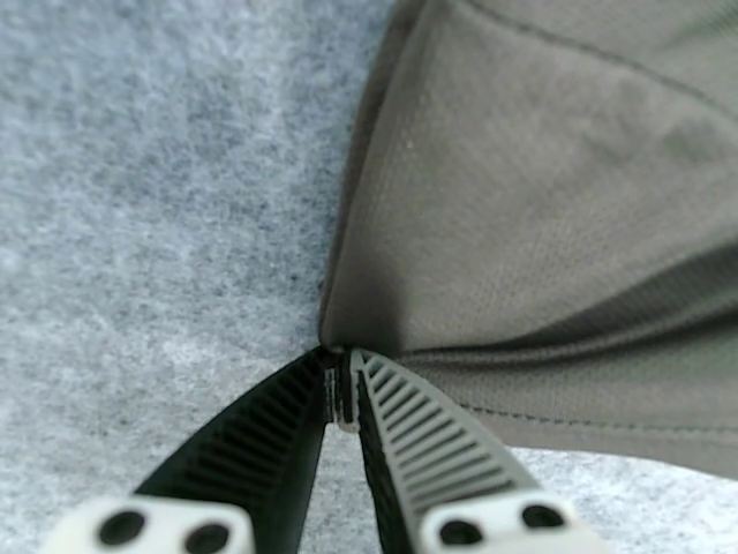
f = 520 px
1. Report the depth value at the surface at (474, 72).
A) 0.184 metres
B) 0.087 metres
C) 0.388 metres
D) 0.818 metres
B) 0.087 metres
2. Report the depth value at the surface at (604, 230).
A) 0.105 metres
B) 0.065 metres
A) 0.105 metres
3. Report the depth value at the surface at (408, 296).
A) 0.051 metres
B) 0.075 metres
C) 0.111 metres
C) 0.111 metres
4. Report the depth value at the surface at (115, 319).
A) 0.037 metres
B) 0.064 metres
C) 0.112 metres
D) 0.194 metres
C) 0.112 metres
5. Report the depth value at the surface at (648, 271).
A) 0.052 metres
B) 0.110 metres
B) 0.110 metres
